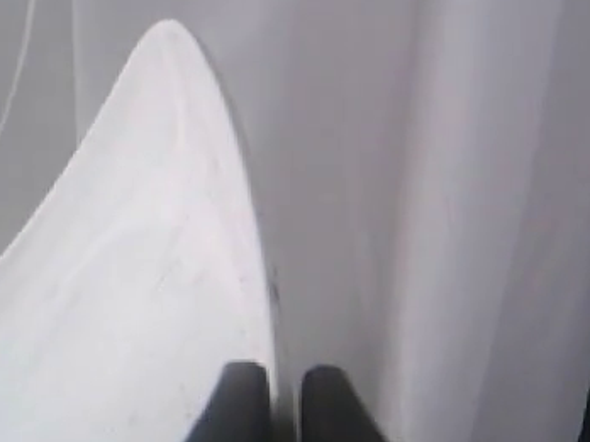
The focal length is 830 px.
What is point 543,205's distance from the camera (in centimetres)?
61.9

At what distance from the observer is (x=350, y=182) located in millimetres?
589

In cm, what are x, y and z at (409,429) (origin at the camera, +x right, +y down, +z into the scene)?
(9.4, 17.1, 69.4)

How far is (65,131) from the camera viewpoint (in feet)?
1.713

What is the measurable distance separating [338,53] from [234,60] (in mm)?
70

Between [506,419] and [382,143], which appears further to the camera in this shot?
[506,419]

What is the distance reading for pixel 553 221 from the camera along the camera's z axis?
628 mm

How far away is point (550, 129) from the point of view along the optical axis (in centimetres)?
59.5

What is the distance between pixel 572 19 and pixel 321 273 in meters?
0.246

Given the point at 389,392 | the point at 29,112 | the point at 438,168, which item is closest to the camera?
the point at 29,112

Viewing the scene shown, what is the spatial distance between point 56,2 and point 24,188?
118 mm

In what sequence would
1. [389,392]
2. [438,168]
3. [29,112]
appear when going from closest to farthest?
1. [29,112]
2. [438,168]
3. [389,392]

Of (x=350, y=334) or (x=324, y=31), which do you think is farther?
(x=350, y=334)

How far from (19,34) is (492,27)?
0.976ft

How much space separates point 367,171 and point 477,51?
11.0 cm

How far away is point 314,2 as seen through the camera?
0.530 m

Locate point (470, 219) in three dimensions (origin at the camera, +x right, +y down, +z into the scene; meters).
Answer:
(0.126, -0.001, 0.604)

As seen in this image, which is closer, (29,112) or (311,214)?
(29,112)

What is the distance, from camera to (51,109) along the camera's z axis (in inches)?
20.25

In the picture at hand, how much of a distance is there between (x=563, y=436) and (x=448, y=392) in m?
0.133

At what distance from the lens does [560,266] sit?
25.55 inches

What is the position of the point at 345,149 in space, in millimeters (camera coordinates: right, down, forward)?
(35, -49, 577)

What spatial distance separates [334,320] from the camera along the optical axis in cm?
63.4
